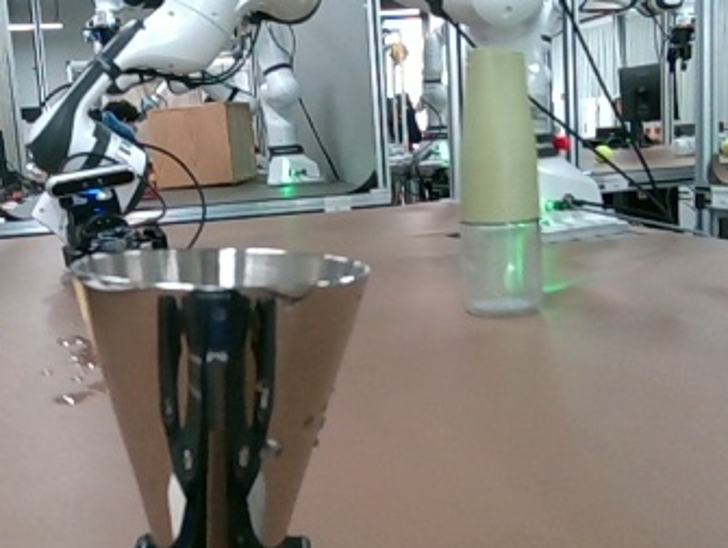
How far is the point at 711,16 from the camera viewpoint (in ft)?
6.605

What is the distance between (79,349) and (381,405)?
1.067 ft

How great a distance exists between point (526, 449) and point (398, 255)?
74.1 centimetres

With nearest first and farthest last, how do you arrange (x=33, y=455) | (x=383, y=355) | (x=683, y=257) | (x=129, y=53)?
1. (x=33, y=455)
2. (x=383, y=355)
3. (x=683, y=257)
4. (x=129, y=53)

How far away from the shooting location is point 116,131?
3.485 ft

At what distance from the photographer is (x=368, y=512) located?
1.252ft

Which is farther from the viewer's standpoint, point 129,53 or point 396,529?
point 129,53

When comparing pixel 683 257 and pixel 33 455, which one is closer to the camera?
pixel 33 455

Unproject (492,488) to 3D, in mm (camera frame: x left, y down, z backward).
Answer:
(-59, 100, -403)

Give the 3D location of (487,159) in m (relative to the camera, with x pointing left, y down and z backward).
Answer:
(-0.107, -0.100, -0.756)

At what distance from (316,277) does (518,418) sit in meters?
0.372

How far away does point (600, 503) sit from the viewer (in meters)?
0.384

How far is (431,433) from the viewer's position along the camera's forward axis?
478 mm

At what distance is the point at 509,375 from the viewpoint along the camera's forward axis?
58.3 cm

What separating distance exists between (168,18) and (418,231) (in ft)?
1.792

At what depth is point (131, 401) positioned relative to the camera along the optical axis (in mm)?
124

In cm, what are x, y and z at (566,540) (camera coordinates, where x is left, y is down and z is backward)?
(-8.1, 10.7, -35.0)

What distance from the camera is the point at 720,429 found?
466 millimetres

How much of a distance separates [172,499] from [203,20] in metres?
1.095

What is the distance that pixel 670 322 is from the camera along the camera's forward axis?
2.328 ft

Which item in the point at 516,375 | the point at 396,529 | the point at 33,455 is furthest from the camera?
the point at 516,375

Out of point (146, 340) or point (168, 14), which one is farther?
point (168, 14)

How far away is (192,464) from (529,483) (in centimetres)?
31.1
